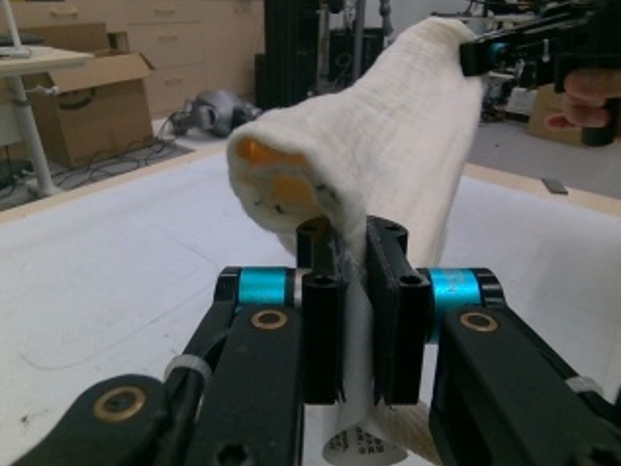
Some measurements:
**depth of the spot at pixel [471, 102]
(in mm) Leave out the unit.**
285

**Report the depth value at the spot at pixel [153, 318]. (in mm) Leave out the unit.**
289

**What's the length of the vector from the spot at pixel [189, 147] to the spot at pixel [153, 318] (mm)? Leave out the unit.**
2277

